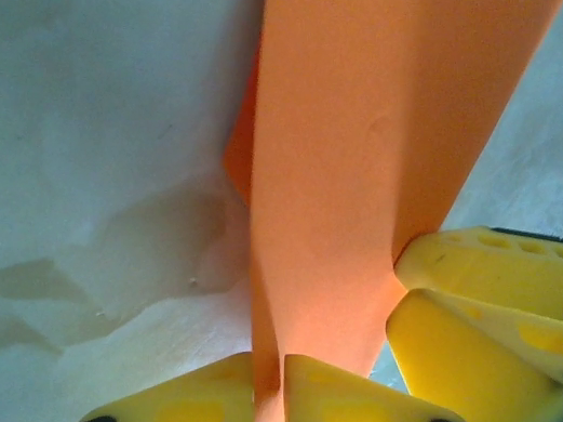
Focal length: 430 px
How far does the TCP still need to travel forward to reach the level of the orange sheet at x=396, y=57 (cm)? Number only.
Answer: 2.6
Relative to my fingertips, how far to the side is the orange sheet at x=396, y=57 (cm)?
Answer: 2.6 to the right
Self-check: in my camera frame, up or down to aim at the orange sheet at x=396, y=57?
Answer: up
